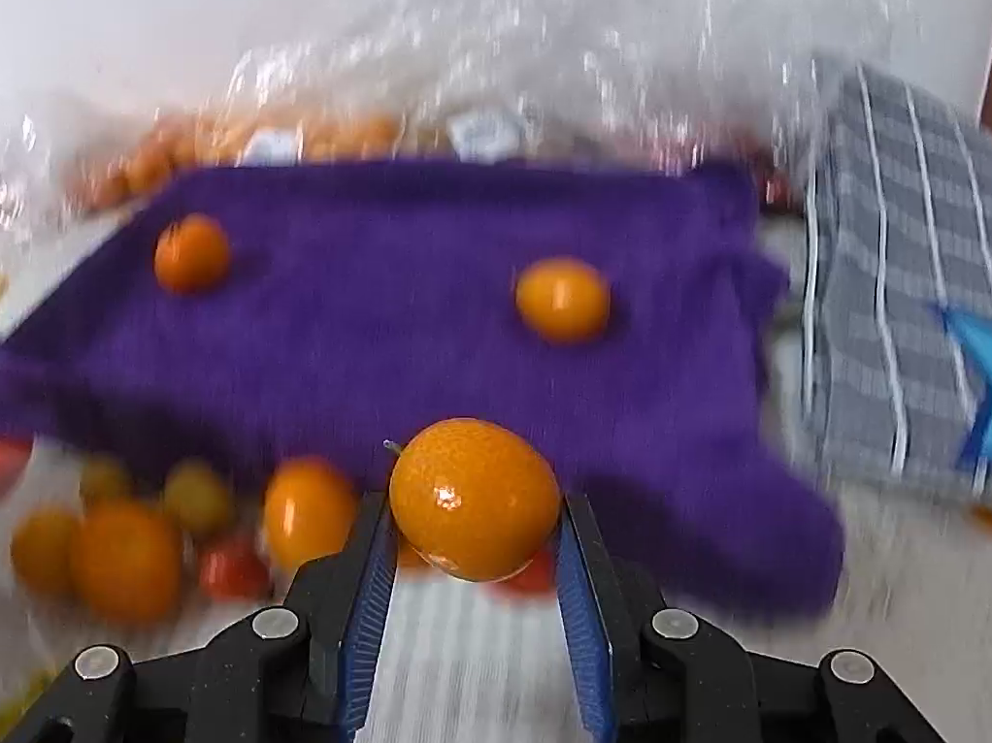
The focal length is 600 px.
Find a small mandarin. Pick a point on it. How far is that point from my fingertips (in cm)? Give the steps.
Where the fingertips would meet: at (476, 521), depth ≈ 12.9 cm
Small mandarin: at (475, 499), depth ≈ 10.5 cm
Ahead = object depth - fingertip depth = 10.5 - 12.9 = -2.4 cm
Right of the fingertips ≈ -0.1 cm
Down from the fingertips ≈ -1.1 cm
Distance = sqrt(ahead^2 + right^2 + down^2) = sqrt((-2.4)^2 + (-0.1)^2 + (-1.1)^2) = 2.6 cm
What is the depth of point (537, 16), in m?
0.364
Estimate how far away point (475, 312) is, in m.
0.274
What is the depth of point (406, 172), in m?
0.339
